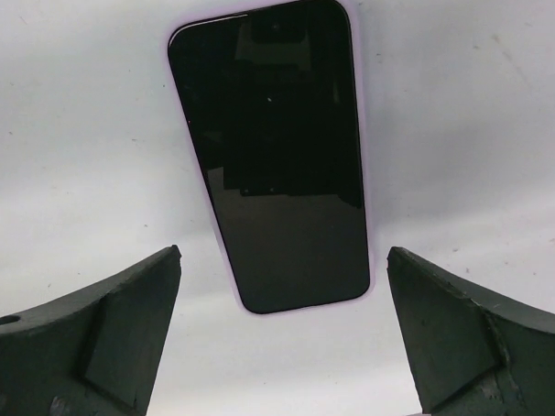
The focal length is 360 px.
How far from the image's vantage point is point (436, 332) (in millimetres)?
100

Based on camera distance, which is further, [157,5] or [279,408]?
[279,408]

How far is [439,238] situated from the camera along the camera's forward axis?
0.190 m

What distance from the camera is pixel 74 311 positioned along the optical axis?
8.1 centimetres

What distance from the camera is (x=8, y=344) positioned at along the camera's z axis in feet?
0.193

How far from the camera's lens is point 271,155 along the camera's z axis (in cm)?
16.1

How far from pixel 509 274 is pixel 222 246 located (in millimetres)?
167

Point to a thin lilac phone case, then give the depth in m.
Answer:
(353,45), 0.144 m

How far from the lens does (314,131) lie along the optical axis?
0.156m

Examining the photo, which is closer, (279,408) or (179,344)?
(179,344)

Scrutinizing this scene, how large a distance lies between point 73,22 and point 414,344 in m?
0.170

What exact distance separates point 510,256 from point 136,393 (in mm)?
199

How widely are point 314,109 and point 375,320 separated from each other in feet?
0.445

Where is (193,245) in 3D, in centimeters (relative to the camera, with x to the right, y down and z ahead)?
(-4.3, 1.9, 18.6)

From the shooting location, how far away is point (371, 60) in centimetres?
14.7

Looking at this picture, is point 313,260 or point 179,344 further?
point 179,344

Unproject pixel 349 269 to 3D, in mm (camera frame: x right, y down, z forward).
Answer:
(39, 33, 193)

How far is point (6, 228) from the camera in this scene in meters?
0.178
